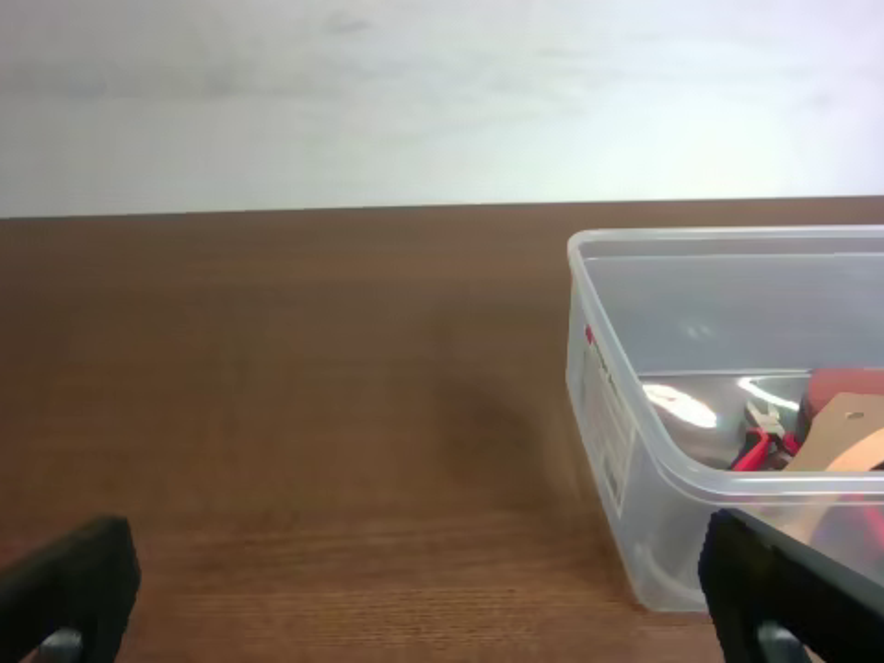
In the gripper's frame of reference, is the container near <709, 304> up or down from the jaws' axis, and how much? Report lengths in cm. down 7.0 cm
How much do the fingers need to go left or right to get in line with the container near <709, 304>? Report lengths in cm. right 17.2 cm
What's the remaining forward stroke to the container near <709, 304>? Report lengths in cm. 25.8 cm
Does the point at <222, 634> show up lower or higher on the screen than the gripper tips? lower
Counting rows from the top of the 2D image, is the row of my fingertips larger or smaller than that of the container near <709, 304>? larger
